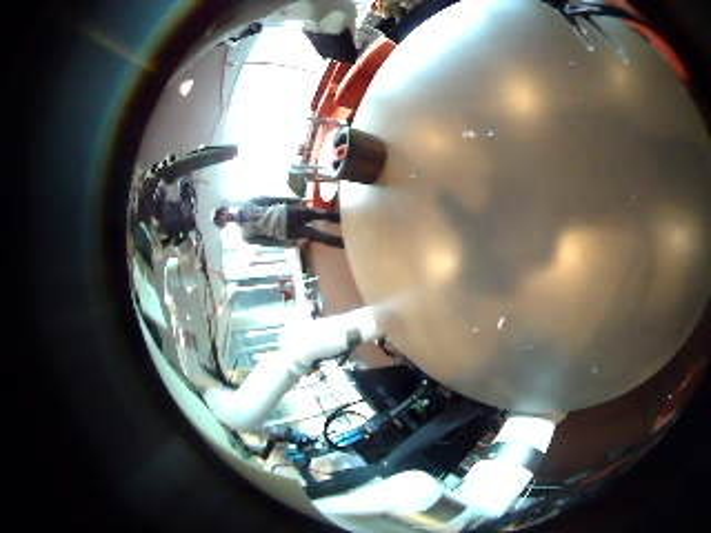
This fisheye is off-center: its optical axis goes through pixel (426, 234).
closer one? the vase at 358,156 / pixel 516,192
Pixel 516,192.
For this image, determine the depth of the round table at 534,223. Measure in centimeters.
15.9 centimeters.
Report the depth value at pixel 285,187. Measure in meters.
3.422 meters.
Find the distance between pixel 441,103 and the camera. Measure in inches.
9.2 inches.
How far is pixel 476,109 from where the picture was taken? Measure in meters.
0.194 meters.
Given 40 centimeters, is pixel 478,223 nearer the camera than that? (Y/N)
Y.
